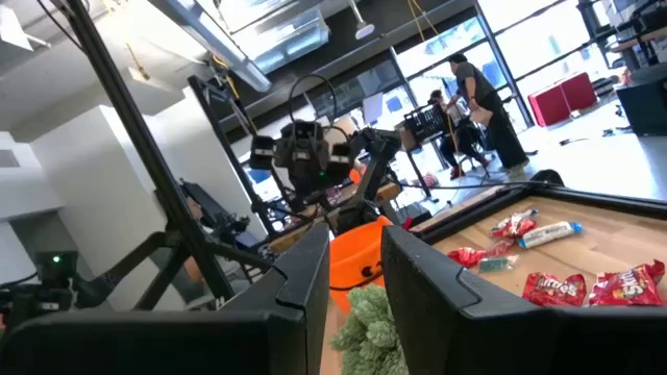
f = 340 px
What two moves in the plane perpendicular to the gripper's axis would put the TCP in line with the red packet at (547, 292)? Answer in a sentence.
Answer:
Aligning the claw with the red packet at (547, 292) in the gripper's own frame takes 23.8 centimeters to the right and 19.6 centimeters down.
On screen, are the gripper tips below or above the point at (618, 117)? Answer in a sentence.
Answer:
In the camera image, the gripper tips are below the point at (618, 117).
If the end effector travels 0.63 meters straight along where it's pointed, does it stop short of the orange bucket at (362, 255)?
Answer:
No.
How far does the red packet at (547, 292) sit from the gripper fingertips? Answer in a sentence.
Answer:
The distance separating the red packet at (547, 292) from the fingertips is 38.2 centimeters.
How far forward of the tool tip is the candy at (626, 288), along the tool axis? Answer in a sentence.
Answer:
Along where the gripper points, the separation between its tips and the candy at (626, 288) is 19.4 centimeters.
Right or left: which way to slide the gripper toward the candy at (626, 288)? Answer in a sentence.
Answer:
Horizontally, the candy at (626, 288) is offset from the gripper to the right.
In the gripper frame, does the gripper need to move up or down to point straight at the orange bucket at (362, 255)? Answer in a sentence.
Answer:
To aim directly at the orange bucket at (362, 255), the end effector must shift, in its own frame, down.
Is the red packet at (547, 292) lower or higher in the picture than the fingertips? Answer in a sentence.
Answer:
The red packet at (547, 292) is lower in the picture.
